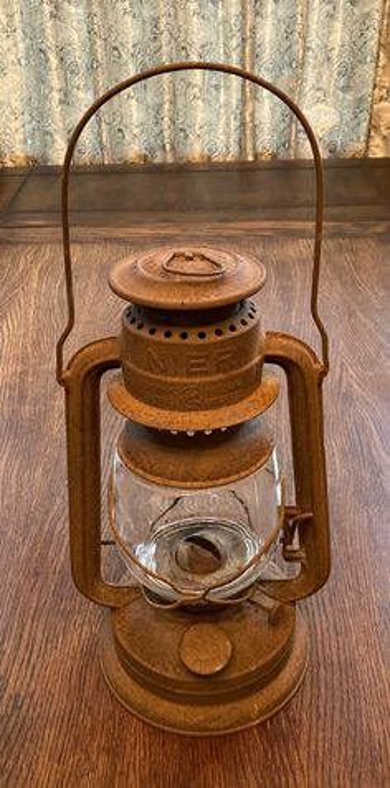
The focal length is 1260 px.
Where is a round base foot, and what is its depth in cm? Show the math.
Location: (222, 683)
Edges: (101, 664), (306, 664)
Size in the image = 306 - 101 = 205 px
Physical size ≈ 12.1 cm
Depth = focal length * physical size / size in the image = 1260 * 12.1 / 205 = 74.4 cm
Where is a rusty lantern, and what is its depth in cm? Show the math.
Location: (197, 479)
Edges: (177, 63), (207, 732)
Size in the image = sqrt((207 - 177)^2 + (732 - 63)^2) = 670 px
Physical size ≈ 38.7 cm
Depth = focal length * physical size / size in the image = 1260 * 38.7 / 670 = 72.8 cm
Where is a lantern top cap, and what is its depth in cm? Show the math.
Location: (187, 278)
Edges: (109, 280), (265, 276)
Size in the image = sqrt((265 - 109)^2 + (280 - 276)^2) = 156 px
Physical size ≈ 8.1 cm
Depth = focal length * physical size / size in the image = 1260 * 8.1 / 156 = 65.4 cm
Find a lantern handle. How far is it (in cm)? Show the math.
Location: (166, 71)
Edges: (63, 220), (321, 161)
Size in the image = sqrt((321 - 63)^2 + (220 - 161)^2) = 265 px
Physical size ≈ 12.9 cm
Depth = focal length * physical size / size in the image = 1260 * 12.9 / 265 = 61.3 cm
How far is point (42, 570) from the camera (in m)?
0.836
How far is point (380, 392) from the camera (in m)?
1.017
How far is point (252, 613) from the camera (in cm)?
76.4
